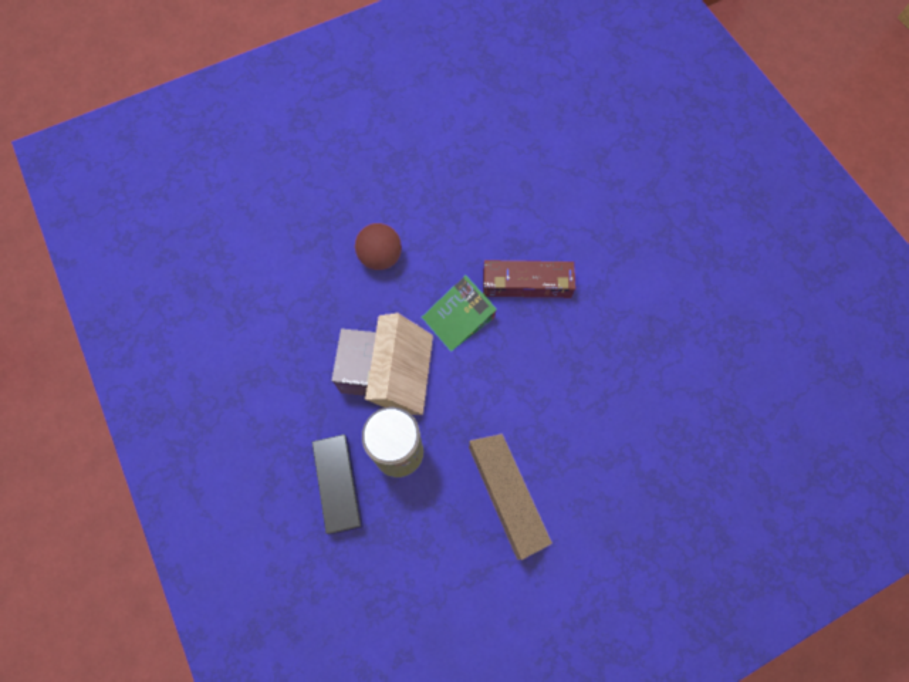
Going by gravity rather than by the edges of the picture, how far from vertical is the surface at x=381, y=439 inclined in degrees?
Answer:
Approximately 90 degrees
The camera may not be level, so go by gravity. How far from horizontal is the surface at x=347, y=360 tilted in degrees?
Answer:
Approximately 0 degrees
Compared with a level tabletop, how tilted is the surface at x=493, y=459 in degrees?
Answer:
Approximately 48 degrees
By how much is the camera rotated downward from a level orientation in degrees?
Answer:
Approximately 71 degrees
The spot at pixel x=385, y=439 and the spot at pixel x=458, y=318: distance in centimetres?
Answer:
Approximately 23.4 cm
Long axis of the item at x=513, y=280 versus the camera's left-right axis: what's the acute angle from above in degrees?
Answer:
Approximately 1 degree
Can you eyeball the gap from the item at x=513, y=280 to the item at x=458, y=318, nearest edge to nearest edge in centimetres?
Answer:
Approximately 0.8 cm
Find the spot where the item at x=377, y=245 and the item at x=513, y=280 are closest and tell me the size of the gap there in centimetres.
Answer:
Approximately 11.9 cm
